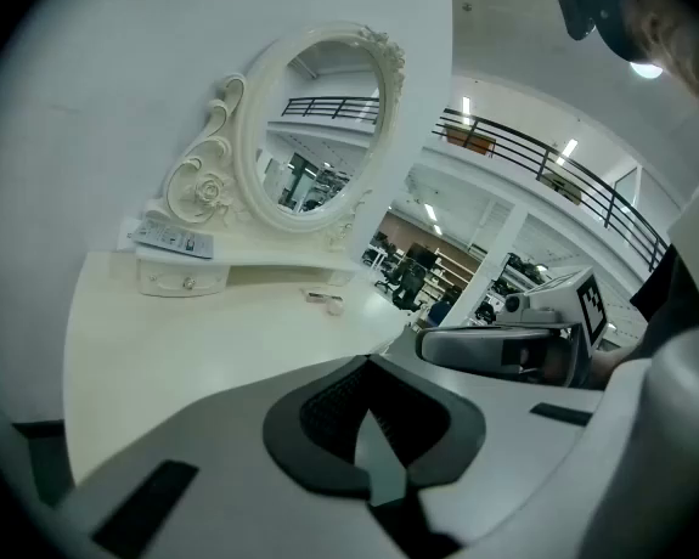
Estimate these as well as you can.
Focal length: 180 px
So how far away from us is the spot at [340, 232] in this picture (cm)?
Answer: Close to 74.9 cm.
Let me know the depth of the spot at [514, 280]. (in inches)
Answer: It's about 82.5 in away.
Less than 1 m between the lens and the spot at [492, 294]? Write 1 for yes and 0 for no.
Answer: 0
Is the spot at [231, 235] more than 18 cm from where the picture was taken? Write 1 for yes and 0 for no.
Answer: 1
